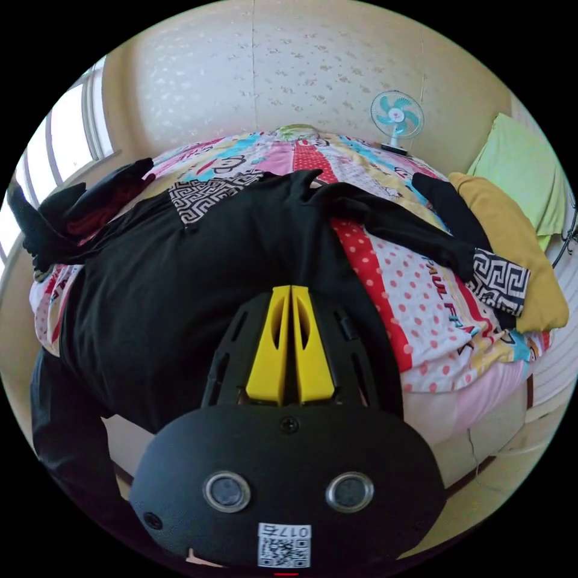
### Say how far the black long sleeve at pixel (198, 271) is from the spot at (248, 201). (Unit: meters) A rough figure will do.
It comes to 0.14m.

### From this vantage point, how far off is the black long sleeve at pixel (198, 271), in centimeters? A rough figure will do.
Estimated at 15cm.

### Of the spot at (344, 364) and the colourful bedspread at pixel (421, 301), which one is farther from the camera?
The colourful bedspread at pixel (421, 301) is deeper.

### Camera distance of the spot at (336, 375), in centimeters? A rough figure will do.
Looks like 6cm.

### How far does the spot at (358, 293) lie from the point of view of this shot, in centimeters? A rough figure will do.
The spot at (358, 293) sits about 14cm away.

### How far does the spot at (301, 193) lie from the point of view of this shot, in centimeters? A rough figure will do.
Approximately 21cm.

